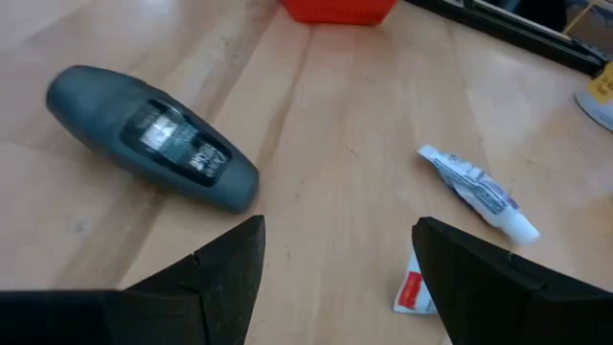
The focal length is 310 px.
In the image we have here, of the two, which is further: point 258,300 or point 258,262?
point 258,300

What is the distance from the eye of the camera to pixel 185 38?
0.27 metres

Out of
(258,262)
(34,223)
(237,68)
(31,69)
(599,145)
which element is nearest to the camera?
(258,262)

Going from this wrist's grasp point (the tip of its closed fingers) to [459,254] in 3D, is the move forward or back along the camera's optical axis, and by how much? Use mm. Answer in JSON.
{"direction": "back", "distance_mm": 30}

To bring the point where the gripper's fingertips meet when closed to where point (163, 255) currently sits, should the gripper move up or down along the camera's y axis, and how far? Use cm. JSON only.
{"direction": "down", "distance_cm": 2.1}

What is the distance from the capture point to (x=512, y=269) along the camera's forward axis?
0.218ft

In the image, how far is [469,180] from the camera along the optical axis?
0.23 m

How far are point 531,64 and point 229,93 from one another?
0.48 meters

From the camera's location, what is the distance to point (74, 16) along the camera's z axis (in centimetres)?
24.3

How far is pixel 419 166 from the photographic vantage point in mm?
250

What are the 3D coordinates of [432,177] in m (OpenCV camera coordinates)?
(0.098, 0.002, 0.246)

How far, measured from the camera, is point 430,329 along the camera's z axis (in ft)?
0.55

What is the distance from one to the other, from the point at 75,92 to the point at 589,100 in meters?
0.56

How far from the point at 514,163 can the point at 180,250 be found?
0.30m

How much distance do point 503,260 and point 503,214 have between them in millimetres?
173

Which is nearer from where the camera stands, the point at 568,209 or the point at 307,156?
the point at 307,156

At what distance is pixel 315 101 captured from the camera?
26.5 cm

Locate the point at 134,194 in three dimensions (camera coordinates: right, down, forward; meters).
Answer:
(-0.094, 0.010, 0.168)

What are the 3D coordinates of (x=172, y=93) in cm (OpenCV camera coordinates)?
(-9.7, -5.9, 22.2)

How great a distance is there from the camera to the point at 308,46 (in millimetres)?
318

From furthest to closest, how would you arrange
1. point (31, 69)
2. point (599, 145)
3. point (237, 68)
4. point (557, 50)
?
point (557, 50) → point (599, 145) → point (237, 68) → point (31, 69)

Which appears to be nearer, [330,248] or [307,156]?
[330,248]

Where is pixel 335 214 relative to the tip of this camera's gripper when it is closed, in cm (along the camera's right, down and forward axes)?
(0.7, 0.6, 8.9)

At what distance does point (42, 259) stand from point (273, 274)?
0.340 ft

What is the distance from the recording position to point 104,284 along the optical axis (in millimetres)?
137

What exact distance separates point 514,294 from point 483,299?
0.01m

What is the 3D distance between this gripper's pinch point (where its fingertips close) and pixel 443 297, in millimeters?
39
